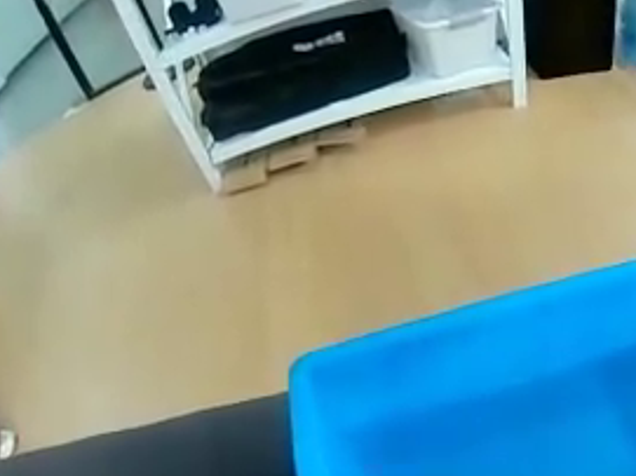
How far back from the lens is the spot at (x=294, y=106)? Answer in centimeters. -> 160 centimeters
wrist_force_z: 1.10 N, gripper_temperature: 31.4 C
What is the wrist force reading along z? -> 1.10 N
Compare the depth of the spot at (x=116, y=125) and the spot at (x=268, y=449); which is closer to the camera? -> The spot at (x=268, y=449)
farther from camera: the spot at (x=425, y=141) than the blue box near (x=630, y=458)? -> Yes
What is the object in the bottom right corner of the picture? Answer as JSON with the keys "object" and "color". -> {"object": "bin", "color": "blue"}
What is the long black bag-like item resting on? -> The white shelf
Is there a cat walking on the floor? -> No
